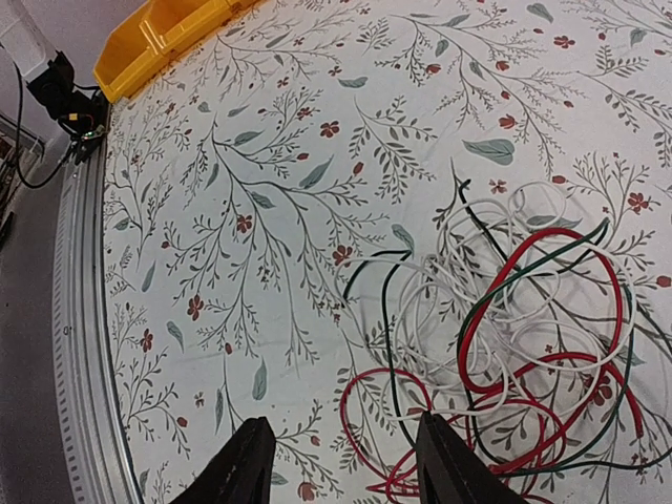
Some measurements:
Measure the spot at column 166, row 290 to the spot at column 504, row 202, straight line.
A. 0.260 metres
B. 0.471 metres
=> A.
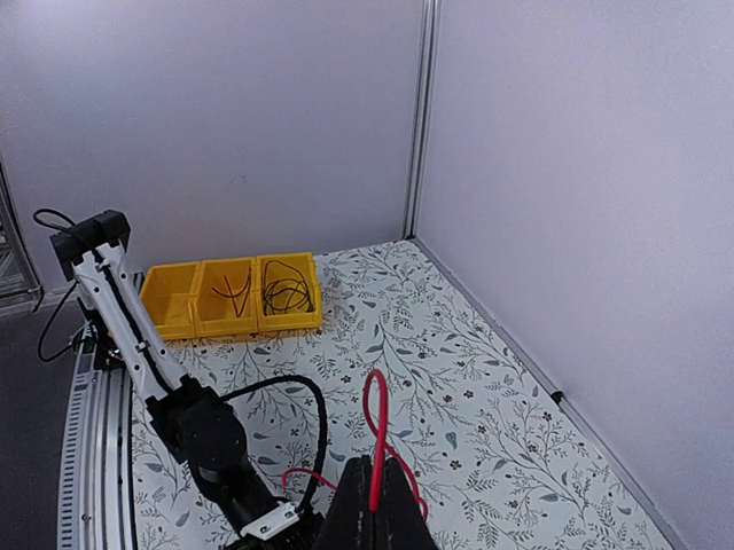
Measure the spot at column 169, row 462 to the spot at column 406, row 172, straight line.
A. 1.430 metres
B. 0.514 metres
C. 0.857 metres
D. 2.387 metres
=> C.
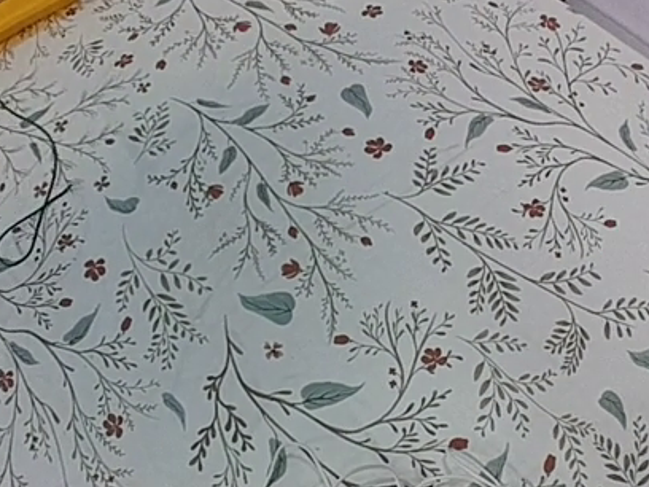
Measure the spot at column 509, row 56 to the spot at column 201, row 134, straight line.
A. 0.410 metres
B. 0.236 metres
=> B.
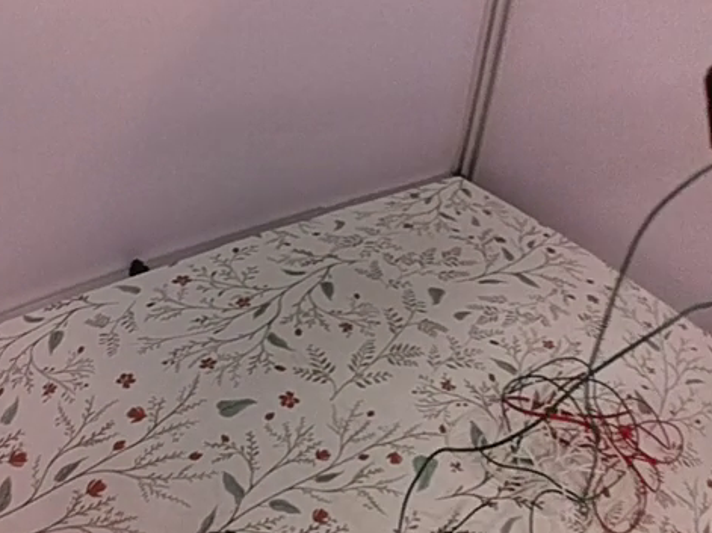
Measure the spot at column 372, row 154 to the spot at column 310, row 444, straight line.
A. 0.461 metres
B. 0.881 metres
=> A.
